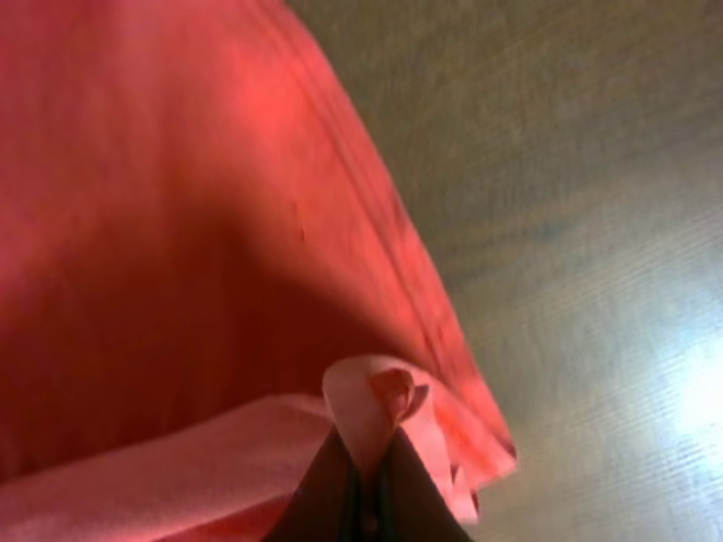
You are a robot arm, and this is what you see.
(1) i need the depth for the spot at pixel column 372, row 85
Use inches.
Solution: About 7.9 inches
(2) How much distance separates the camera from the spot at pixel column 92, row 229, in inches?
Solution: About 8.7 inches
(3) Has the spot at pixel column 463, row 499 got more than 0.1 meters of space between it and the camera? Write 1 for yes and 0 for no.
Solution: 1
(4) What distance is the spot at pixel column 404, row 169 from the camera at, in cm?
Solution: About 20.3 centimeters
